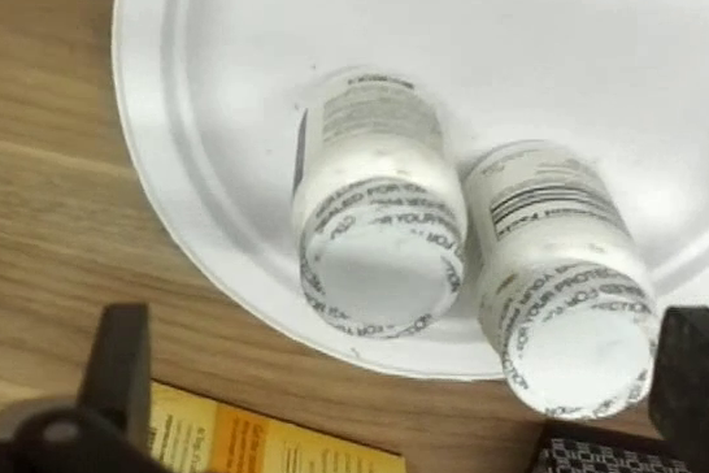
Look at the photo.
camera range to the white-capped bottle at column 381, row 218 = 9 inches
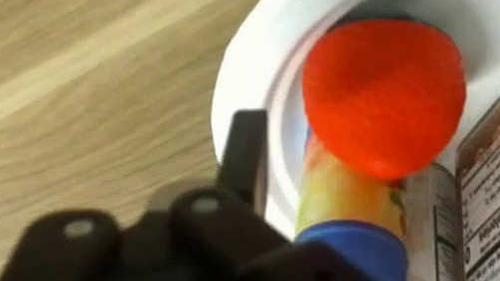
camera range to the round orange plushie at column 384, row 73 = 7 inches
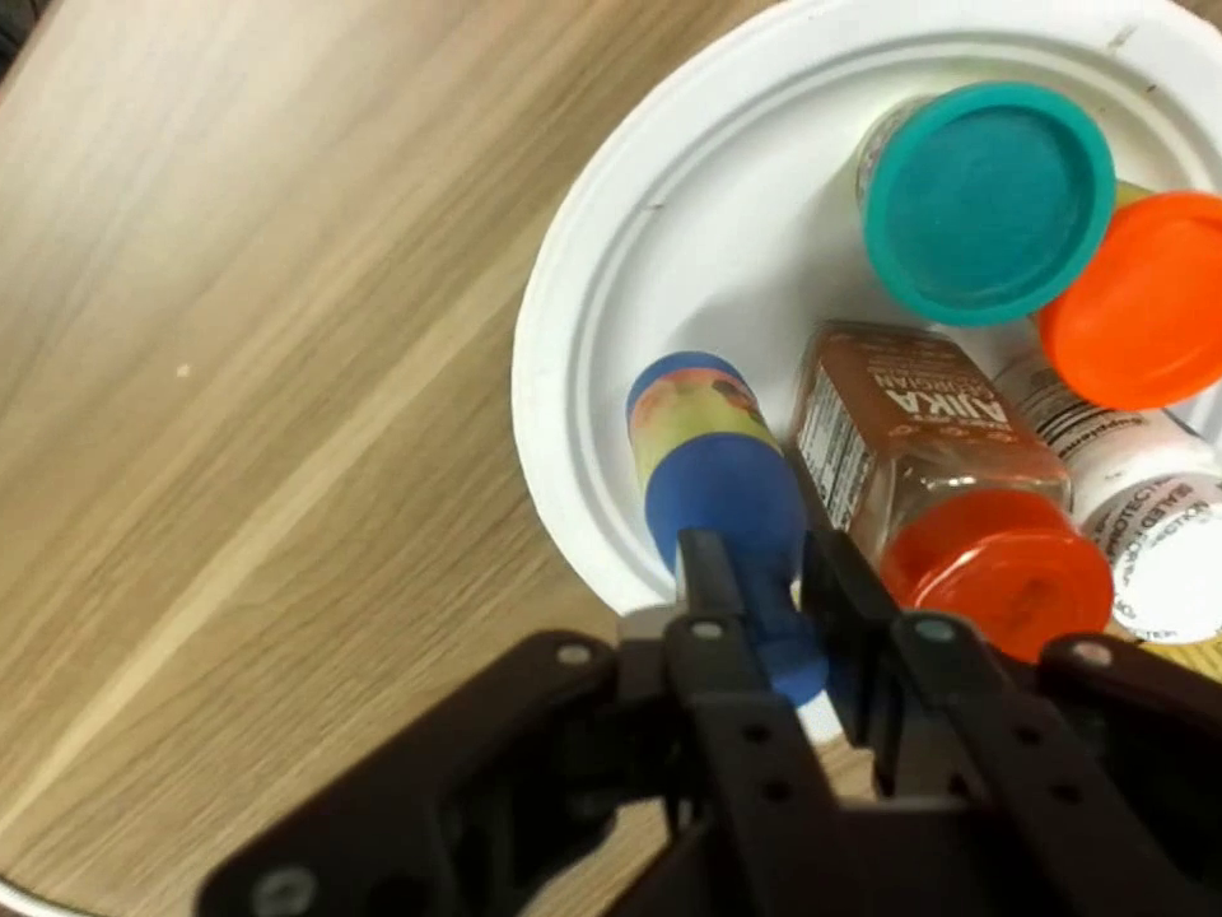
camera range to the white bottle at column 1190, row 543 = 8 inches
